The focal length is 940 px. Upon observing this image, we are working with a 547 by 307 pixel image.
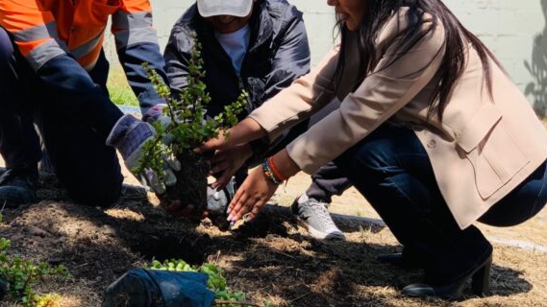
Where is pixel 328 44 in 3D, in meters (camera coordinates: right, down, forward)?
(0.56, -1.11, 9.56)

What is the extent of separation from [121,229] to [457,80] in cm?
157

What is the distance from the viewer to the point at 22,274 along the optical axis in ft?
10.3

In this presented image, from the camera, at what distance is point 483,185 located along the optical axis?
328 centimetres

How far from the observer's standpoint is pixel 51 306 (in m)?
3.12

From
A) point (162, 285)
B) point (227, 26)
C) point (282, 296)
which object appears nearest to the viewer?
point (162, 285)

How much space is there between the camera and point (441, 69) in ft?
10.9

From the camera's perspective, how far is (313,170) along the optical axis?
3386 mm

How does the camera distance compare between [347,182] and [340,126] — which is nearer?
[340,126]

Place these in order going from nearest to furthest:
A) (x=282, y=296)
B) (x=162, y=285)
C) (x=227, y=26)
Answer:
(x=162, y=285) → (x=282, y=296) → (x=227, y=26)

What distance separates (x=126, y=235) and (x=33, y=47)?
0.88m

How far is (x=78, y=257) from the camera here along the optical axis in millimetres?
3600

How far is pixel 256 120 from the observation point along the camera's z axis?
358 cm

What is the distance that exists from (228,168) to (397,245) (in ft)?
3.51

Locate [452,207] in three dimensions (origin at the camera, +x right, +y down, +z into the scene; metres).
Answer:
(0.63, 0.19, 3.31)

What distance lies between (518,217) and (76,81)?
5.98 feet

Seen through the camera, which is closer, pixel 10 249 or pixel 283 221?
pixel 10 249

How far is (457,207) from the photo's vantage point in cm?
330

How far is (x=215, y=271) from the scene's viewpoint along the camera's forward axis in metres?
3.19

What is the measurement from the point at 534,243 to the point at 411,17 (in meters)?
1.88

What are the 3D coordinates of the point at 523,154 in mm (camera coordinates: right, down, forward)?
(882, 5, 3333)

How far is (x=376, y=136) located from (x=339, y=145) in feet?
0.80

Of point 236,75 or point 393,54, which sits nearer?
point 393,54
